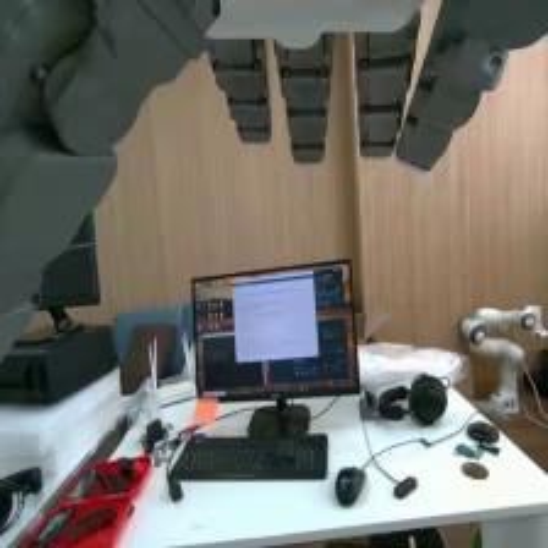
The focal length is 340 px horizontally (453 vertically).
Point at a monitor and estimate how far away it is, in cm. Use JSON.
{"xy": [287, 333], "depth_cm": 108.5}
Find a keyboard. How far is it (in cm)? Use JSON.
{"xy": [299, 458], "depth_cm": 91.8}
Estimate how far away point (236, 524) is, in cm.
76.0
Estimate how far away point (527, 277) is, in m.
2.533
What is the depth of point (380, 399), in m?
1.091
